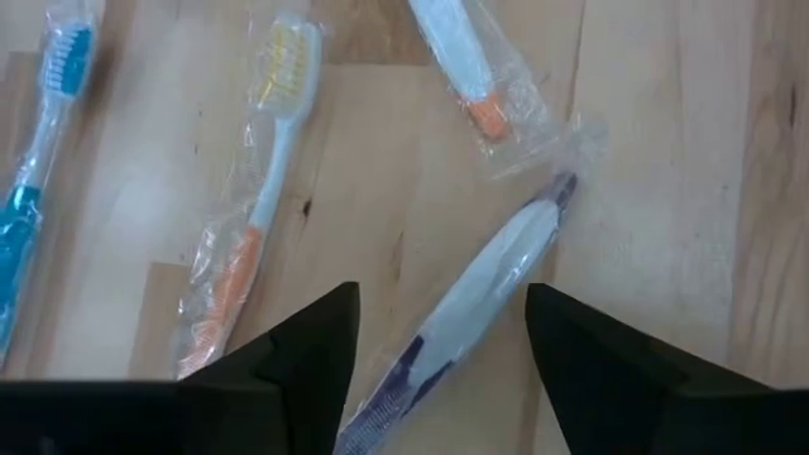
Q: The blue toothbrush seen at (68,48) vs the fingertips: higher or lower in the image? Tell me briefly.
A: In the image, the blue toothbrush seen at (68,48) appears higher than the fingertips.
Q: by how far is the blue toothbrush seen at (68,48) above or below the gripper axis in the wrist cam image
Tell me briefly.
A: Move 6.5 cm up.
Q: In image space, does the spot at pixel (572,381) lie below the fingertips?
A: Yes.
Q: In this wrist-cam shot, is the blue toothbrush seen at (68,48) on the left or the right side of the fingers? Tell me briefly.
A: My answer: left.
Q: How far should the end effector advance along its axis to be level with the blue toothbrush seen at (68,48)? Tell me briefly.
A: About 6.2 cm along the axis.
